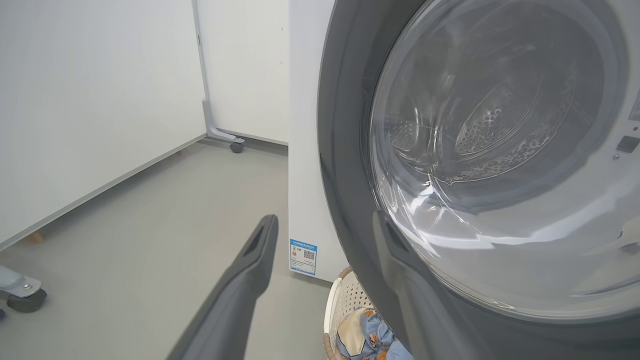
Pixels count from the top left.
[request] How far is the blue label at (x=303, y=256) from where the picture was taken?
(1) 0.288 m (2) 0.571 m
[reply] (2) 0.571 m
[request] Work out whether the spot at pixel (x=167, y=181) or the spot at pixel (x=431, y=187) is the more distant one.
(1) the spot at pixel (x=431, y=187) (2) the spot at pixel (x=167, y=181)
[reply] (2) the spot at pixel (x=167, y=181)
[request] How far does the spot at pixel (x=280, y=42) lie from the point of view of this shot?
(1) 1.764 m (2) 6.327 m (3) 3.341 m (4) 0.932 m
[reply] (4) 0.932 m
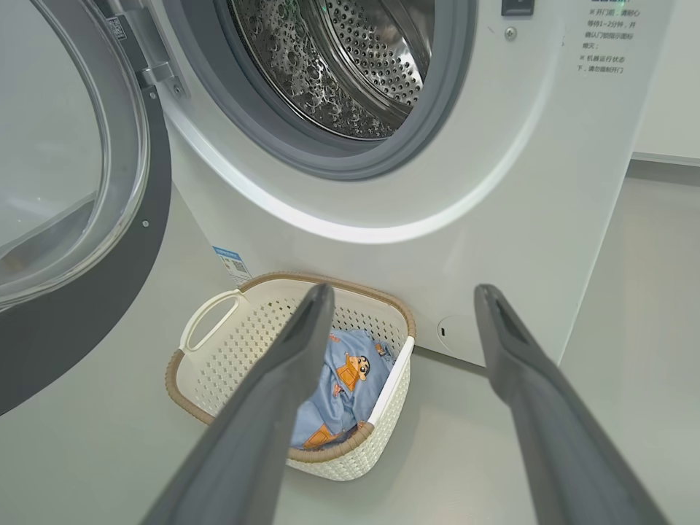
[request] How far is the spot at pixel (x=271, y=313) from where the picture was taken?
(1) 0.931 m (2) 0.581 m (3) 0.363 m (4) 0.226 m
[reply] (2) 0.581 m
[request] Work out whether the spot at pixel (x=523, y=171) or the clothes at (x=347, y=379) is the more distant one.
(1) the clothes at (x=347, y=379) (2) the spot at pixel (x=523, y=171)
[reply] (1) the clothes at (x=347, y=379)
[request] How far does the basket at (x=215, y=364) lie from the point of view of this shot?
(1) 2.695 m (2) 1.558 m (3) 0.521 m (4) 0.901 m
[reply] (3) 0.521 m
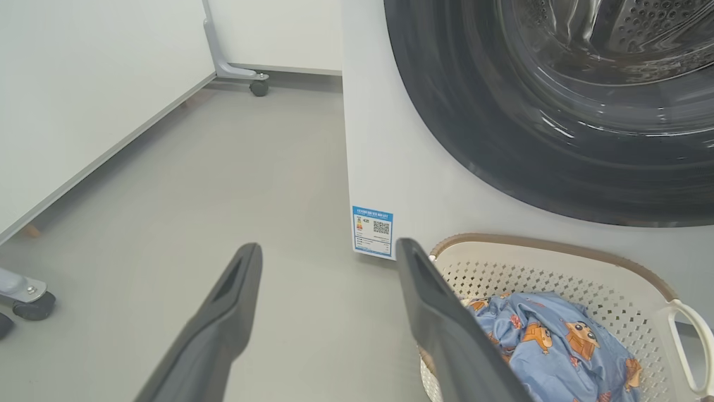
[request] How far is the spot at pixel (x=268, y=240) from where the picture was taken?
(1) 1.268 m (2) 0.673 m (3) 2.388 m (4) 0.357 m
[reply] (2) 0.673 m
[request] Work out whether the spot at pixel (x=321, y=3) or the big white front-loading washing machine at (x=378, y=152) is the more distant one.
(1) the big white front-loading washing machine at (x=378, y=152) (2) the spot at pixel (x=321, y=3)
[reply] (2) the spot at pixel (x=321, y=3)
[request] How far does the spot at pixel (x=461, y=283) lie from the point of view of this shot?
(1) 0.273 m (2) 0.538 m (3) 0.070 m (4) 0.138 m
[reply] (2) 0.538 m
